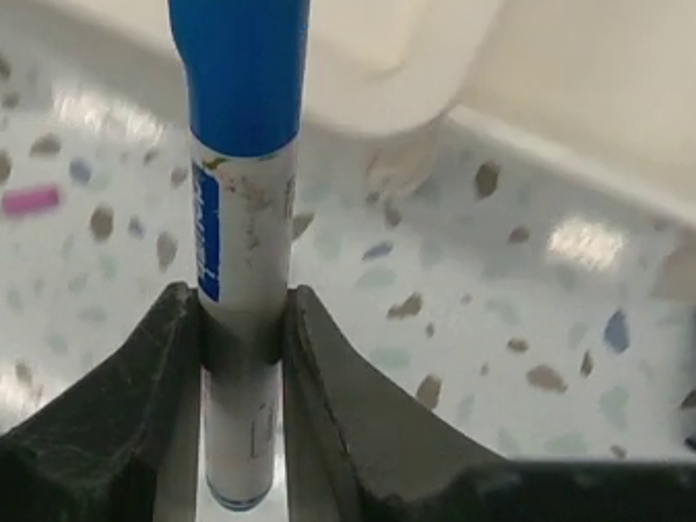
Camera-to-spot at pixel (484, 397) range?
Looks like 44.8 cm.
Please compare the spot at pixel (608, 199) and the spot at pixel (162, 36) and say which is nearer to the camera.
The spot at pixel (162, 36) sits closer.
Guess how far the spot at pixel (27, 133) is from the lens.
About 45.3 cm.
